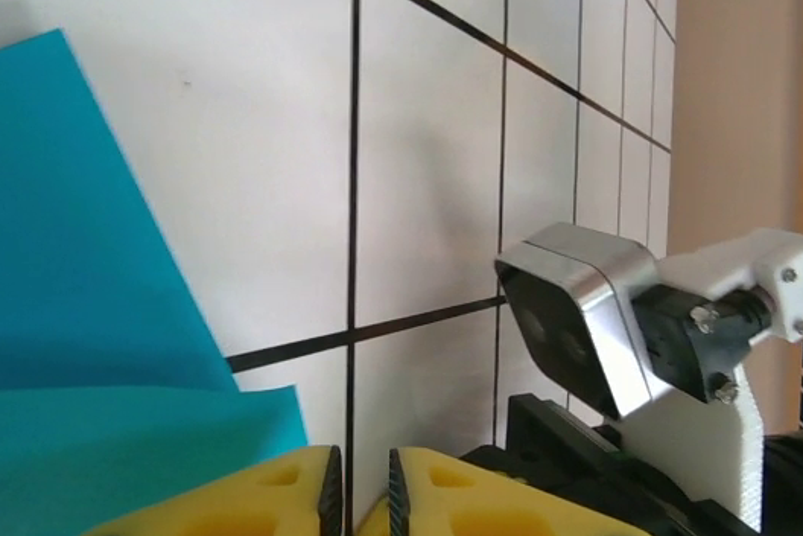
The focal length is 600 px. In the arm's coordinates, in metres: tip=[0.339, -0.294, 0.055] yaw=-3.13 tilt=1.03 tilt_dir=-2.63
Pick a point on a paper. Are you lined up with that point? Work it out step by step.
Paper: pixel (25, 343)
Spot straight below the gripper: (196, 427)
Offset right in the picture ≈ -0.030 m
Offset up in the picture ≈ 0.020 m
Picture right, in the arm's axes = (cos(yaw), sin(yaw)) = (cos(-3.13), sin(-3.13)) = (-1.000, -0.012)
Picture up, in the arm's axes = (-sin(yaw), cos(yaw)) = (0.012, -1.000)
Move = offset right * picture right + offset up * picture up = -0.030 * (-1.000, -0.012) + 0.020 * (0.012, -1.000) = (0.030, -0.020) m
Target = tip + move = (0.339, -0.294) + (0.030, -0.020) = (0.369, -0.314) m
Length of the move = sqrt(0.030^2 + (-0.020)^2) = 0.036 m
Lined up (within 0.02 m)? 0.036 >= 0.02, so no
